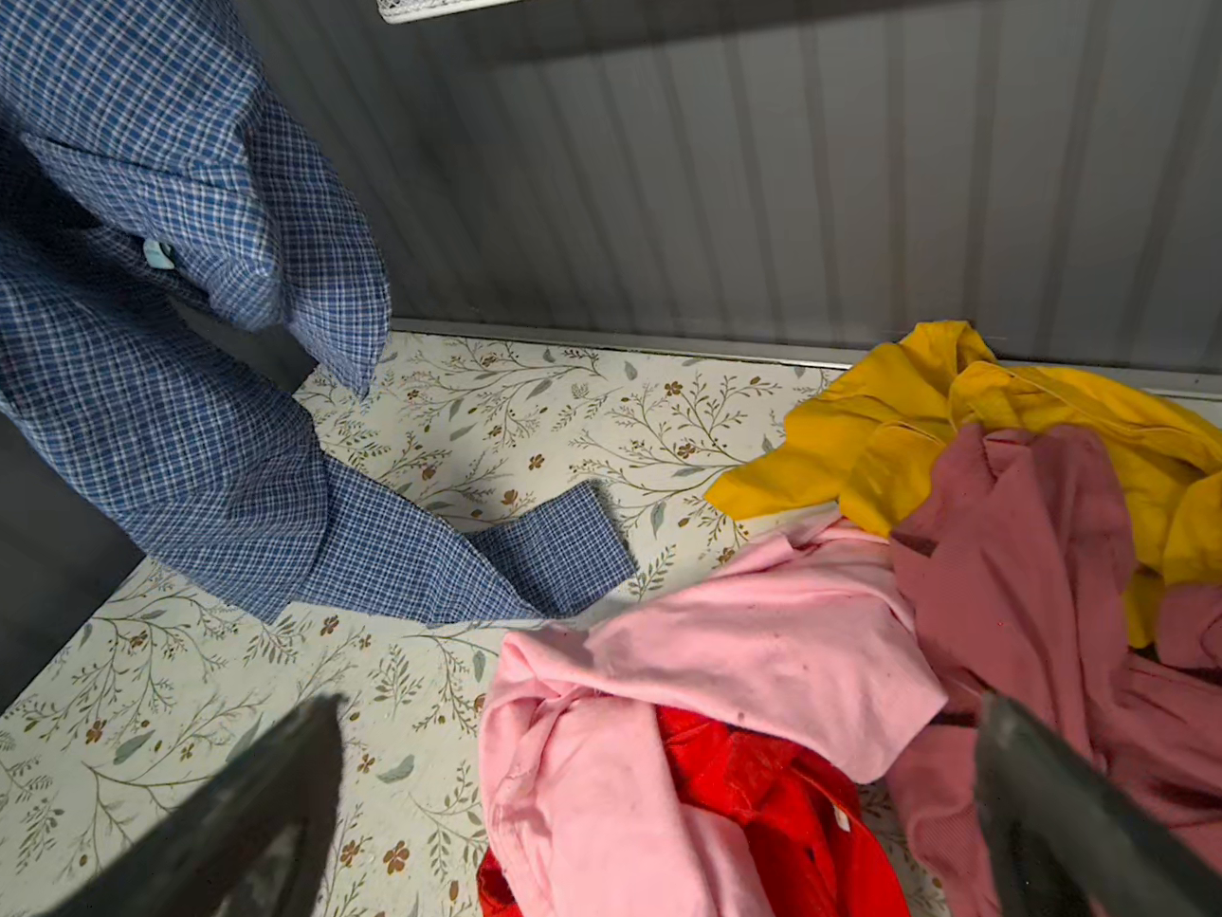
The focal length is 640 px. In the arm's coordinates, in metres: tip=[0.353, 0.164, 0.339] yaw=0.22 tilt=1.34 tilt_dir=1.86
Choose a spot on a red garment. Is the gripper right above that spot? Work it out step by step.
Red garment: at (746, 776)
Where the gripper would land: below the image
Gap right in the image ≈ -0.018 m
Gap up in the image ≈ 0.071 m
Image right, in the arm's axes = (cos(yaw), sin(yaw)) = (cos(0.22), sin(0.22)) = (0.976, 0.218)
Image up, in the arm's axes = (-sin(yaw), cos(yaw)) = (-0.218, 0.976)
Move = gap right × image right + gap up × image up = -0.018 × (0.976, 0.218) + 0.071 × (-0.218, 0.976) = (-0.033, 0.065) m
Goal = tip + move = (0.353, 0.164) + (-0.033, 0.065) = (0.320, 0.229) m
Distance to move = √((-0.033)² + 0.065²) = 0.073 m
Lined up (within 0.02 m)? 0.073 ≥ 0.02, so no
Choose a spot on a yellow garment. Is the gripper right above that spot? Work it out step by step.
Yellow garment: at (1220, 522)
Where the gripper would land: below the image
Gap right in the image ≈ 0.246 m
Gap up in the image ≈ 0.167 m
Image right, in the arm's axes = (cos(yaw), sin(yaw)) = (cos(0.22), sin(0.22)) = (0.976, 0.218)
Image up, in the arm's axes = (-sin(yaw), cos(yaw)) = (-0.218, 0.976)
Move = gap right × image right + gap up × image up = 0.246 × (0.976, 0.218) + 0.167 × (-0.218, 0.976) = (0.204, 0.217) m
Goal = tip + move = (0.353, 0.164) + (0.204, 0.217) = (0.557, 0.381) m
Distance to move = √(0.204² + 0.217²) = 0.298 m
Lined up (within 0.02 m)? 0.298 ≥ 0.02, so no
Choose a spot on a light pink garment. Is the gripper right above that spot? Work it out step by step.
Light pink garment: at (784, 650)
Where the gripper would land: below the image
Gap right in the image ≈ 0.008 m
Gap up in the image ≈ 0.123 m
Image right, in the arm's axes = (cos(yaw), sin(yaw)) = (cos(0.22), sin(0.22)) = (0.976, 0.218)
Image up, in the arm's axes = (-sin(yaw), cos(yaw)) = (-0.218, 0.976)
Move = gap right × image right + gap up × image up = 0.008 × (0.976, 0.218) + 0.123 × (-0.218, 0.976) = (-0.019, 0.122) m
Goal = tip + move = (0.353, 0.164) + (-0.019, 0.122) = (0.334, 0.286) m
Distance to move = √((-0.019)² + 0.122²) = 0.123 m
Lined up (within 0.02 m)? 0.123 ≥ 0.02, so no
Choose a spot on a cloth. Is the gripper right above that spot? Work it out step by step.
Cloth: at (32, 112)
Where the gripper would land: below the image
Gap right in the image ≈ -0.196 m
Gap up in the image ≈ 0.176 m
Image right, in the arm's axes = (cos(yaw), sin(yaw)) = (cos(0.22), sin(0.22)) = (0.976, 0.218)
Image up, in the arm's axes = (-sin(yaw), cos(yaw)) = (-0.218, 0.976)
Move = gap right × image right + gap up × image up = -0.196 × (0.976, 0.218) + 0.176 × (-0.218, 0.976) = (-0.230, 0.129) m
Goal = tip + move = (0.353, 0.164) + (-0.230, 0.129) = (0.123, 0.293) m
Distance to move = √((-0.230)² + 0.129²) = 0.264 m
Lined up (within 0.02 m)? 0.264 ≥ 0.02, so no
